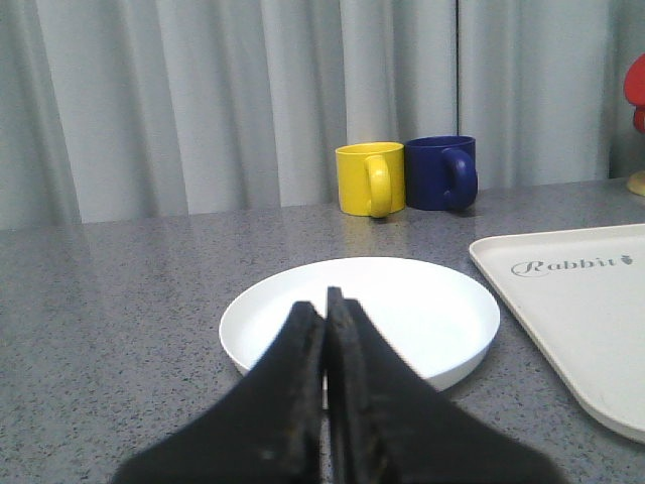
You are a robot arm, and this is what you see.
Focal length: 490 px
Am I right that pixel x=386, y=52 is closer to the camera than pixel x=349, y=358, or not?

nope

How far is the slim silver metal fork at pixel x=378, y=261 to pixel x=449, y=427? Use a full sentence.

I can't answer that: there isn't a slim silver metal fork in the photo.

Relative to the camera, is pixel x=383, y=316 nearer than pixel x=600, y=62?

yep

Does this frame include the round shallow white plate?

yep

